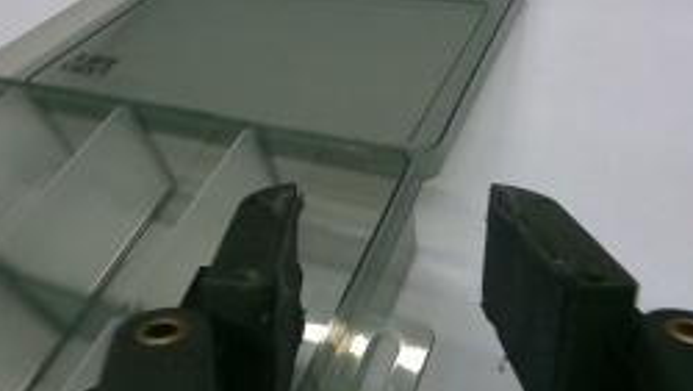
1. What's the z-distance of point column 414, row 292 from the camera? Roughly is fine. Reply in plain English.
Somewhere near 18 centimetres.
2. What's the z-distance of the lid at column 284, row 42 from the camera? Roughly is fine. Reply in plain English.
Somewhere near 27 centimetres.
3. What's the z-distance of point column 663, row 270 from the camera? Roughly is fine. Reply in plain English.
Somewhere near 17 centimetres.
